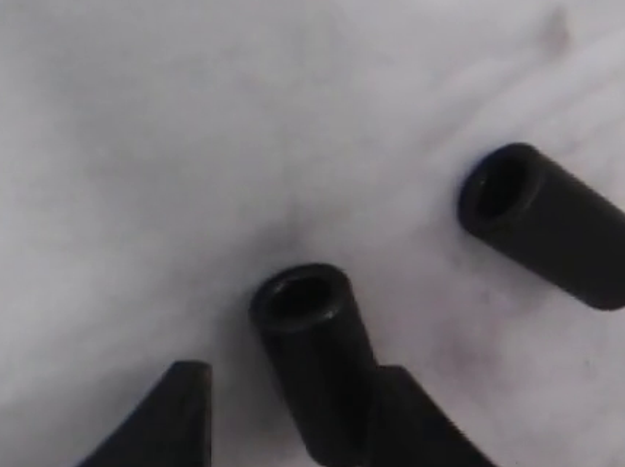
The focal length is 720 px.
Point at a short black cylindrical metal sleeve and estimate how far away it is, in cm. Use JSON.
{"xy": [523, 204], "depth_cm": 11.5}
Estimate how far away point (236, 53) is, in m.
0.11
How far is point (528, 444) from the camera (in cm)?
15.5
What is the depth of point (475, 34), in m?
0.12
